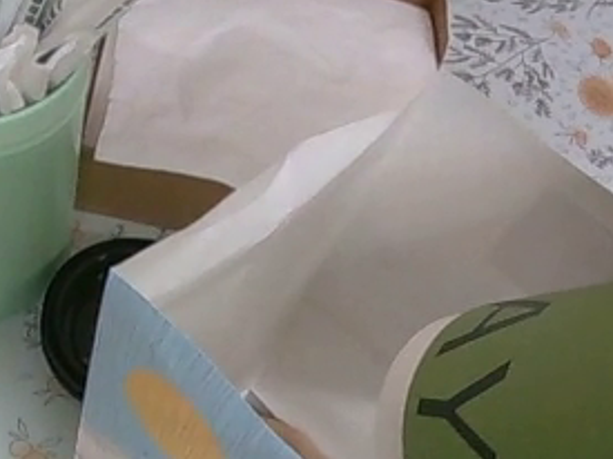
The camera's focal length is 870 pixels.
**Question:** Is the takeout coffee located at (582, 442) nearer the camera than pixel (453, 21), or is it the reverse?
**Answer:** The takeout coffee located at (582, 442)

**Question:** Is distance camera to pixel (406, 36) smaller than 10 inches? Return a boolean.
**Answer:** False

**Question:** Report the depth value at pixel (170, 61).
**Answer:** Approximately 517 millimeters

